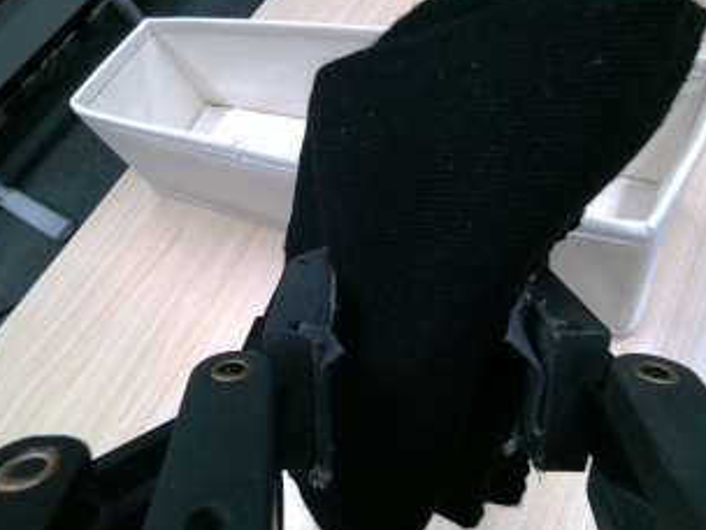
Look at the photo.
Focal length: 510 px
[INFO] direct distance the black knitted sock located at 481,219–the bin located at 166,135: 30.2 cm
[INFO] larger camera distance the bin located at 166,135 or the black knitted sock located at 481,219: The bin
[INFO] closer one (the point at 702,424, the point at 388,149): The point at 702,424
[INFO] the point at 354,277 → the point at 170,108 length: 42.5 cm
